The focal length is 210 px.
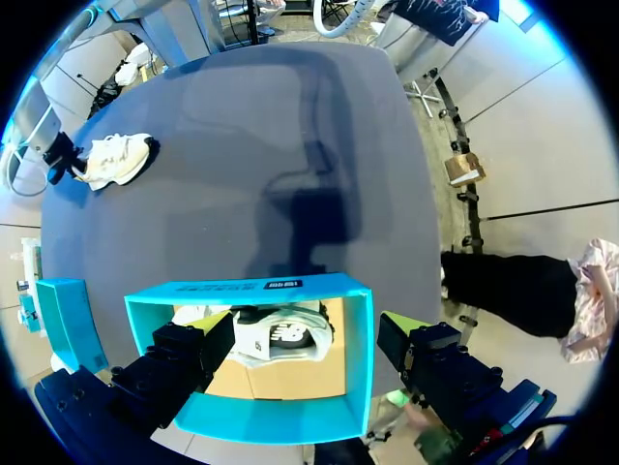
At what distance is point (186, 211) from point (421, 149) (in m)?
0.544

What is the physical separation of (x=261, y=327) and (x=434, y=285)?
0.377 metres

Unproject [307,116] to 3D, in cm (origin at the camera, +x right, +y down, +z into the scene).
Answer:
(-0.2, -25.9, 38.6)

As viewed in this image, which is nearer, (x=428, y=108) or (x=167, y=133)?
(x=167, y=133)

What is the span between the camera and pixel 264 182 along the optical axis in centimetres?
37.6

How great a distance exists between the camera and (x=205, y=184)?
368 millimetres

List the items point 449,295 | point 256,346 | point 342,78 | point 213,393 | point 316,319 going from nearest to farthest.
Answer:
point 256,346 → point 316,319 → point 213,393 → point 342,78 → point 449,295

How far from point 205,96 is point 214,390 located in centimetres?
71.4

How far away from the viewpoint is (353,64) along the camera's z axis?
403mm

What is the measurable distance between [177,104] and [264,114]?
260 millimetres

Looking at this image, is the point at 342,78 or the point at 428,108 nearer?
the point at 342,78

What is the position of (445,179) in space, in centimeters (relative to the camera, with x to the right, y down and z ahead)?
(102.7, -42.9, 123.5)

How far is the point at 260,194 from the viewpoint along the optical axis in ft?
1.229

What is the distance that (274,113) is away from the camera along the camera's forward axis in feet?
1.254

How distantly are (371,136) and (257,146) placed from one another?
24.5 centimetres

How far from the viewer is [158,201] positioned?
360 millimetres

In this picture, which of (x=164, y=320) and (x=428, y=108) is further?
(x=428, y=108)

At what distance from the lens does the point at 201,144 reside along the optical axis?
0.370m

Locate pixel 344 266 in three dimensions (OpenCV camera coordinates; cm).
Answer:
(7.0, 5.6, 38.0)

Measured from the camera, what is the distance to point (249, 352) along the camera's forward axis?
0.258 metres

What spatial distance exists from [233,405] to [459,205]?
1728 mm

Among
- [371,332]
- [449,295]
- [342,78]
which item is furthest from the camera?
[449,295]

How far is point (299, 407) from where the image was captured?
1.077 feet
